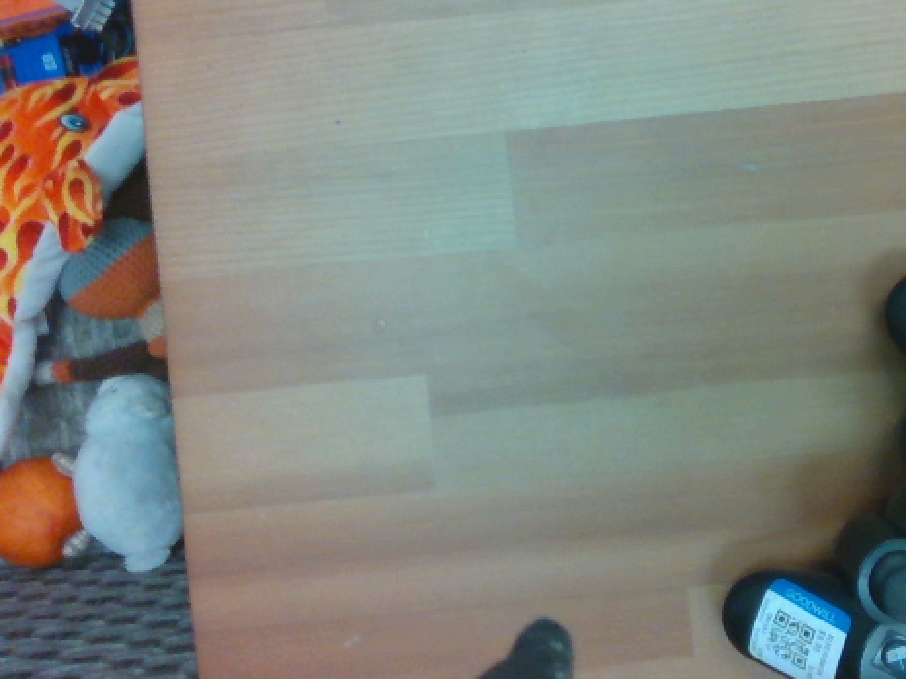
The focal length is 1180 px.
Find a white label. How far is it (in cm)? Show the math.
Location: (801, 629)
Edge pixels: (759, 614), (841, 656)
Span in the image = √((841 - 759)² + (656 - 614)²) = 92 px
Physical span ≈ 3.0 cm
Distance from the camera = focal length · physical span / span in the image = 1180 · 3.0 / 92 = 38.5 cm
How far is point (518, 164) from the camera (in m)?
0.468
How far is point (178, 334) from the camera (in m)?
0.474
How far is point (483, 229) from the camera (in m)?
0.468
